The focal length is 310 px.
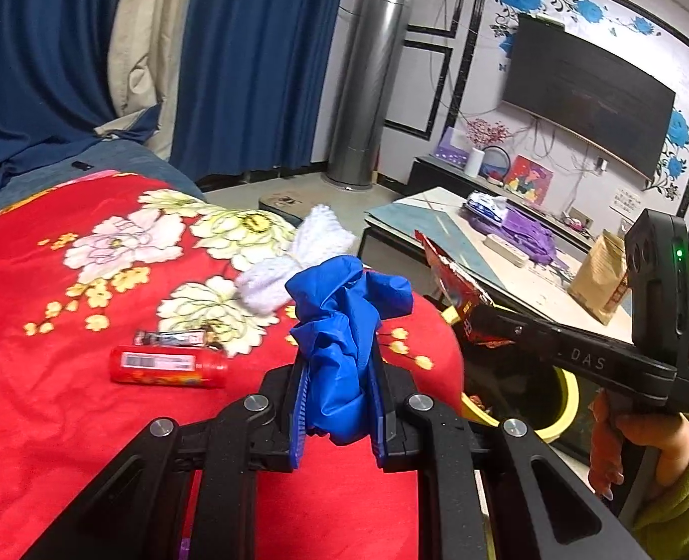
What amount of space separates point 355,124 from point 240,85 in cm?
92.9

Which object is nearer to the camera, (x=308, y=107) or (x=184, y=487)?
(x=184, y=487)

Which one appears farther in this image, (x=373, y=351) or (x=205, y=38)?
(x=205, y=38)

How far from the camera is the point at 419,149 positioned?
227.3cm

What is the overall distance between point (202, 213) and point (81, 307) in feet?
0.686

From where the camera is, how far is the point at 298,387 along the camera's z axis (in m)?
0.083

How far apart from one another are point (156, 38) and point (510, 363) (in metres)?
1.809

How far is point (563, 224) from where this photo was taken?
162.8cm

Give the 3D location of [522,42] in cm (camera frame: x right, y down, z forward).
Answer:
(123.9, -160.2, 137.4)

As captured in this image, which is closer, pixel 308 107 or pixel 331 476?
pixel 331 476

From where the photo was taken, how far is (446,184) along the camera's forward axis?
6.077 feet

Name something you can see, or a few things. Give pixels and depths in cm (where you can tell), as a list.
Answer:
- crumpled blue plastic bag [342,334]: 9.6 cm
- red floral blanket [34,404]

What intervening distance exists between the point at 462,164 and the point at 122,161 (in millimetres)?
2029

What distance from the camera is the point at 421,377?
0.258 metres

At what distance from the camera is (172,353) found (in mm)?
198

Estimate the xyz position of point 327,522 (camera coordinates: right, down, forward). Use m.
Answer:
(-0.009, 0.148, 0.145)

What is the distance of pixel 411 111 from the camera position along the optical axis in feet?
7.102

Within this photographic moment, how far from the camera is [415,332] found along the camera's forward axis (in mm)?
307
